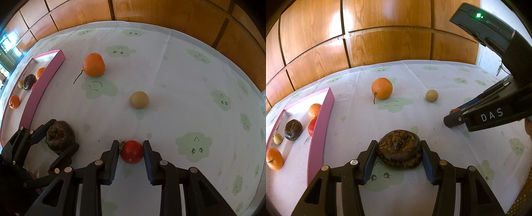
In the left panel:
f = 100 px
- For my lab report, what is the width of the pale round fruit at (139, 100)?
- 0.026 meters
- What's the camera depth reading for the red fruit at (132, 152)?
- 0.108 meters
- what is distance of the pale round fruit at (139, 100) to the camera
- 0.130 meters
